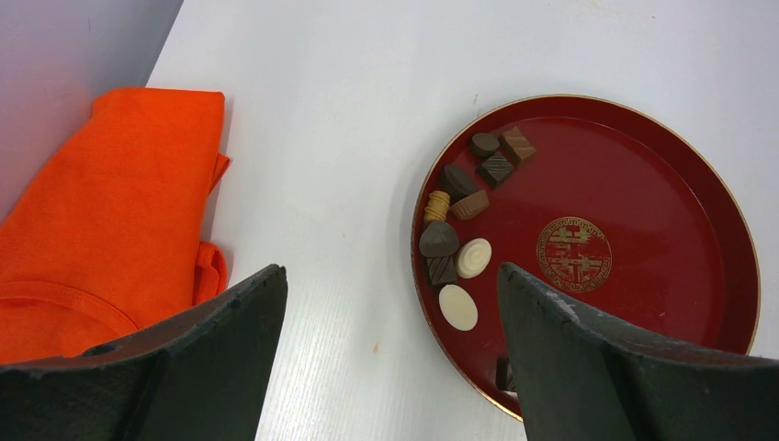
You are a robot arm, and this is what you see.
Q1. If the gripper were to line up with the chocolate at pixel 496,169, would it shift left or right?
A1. right

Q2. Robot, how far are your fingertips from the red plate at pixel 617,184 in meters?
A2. 0.323

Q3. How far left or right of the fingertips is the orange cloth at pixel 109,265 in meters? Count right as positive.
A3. -0.233

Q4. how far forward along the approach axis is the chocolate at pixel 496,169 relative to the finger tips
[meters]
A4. 0.188

